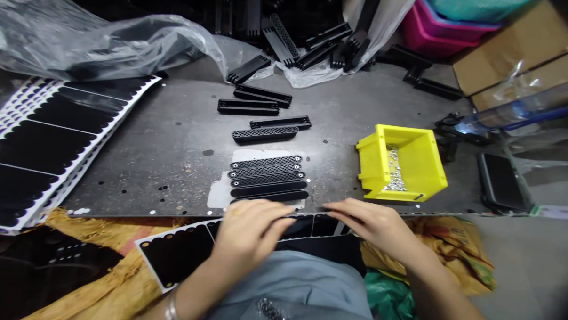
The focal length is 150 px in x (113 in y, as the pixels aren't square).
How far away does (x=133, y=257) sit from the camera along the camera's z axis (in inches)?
10.38

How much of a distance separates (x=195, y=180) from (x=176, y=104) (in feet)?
0.746

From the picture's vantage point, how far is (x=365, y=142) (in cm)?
32.7

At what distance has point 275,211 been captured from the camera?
0.617 feet

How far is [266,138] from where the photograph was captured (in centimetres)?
31.5

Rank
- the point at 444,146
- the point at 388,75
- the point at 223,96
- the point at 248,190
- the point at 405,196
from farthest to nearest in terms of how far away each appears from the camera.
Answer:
the point at 388,75, the point at 444,146, the point at 223,96, the point at 405,196, the point at 248,190

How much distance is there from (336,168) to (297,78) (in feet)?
1.044

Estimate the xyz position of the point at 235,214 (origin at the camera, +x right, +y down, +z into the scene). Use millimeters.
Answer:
(-62, 90, 187)

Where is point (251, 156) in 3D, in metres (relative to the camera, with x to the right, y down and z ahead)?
(-0.068, -0.010, 0.310)

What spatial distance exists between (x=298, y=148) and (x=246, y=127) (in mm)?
132

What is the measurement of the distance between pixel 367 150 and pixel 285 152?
17.3 cm

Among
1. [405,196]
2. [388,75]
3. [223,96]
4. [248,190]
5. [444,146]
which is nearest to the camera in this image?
[248,190]

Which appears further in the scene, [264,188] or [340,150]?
[340,150]

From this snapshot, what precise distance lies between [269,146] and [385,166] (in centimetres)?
22.1

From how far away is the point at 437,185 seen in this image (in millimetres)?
271

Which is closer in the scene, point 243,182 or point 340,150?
point 243,182

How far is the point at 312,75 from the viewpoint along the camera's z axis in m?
0.395

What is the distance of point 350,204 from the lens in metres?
0.244

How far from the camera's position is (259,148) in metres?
0.319

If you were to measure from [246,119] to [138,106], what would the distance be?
0.749 ft

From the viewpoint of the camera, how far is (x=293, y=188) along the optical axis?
269 millimetres

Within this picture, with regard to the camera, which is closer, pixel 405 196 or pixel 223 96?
pixel 405 196

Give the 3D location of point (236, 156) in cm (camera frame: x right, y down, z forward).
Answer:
(-9.8, -0.9, 30.5)
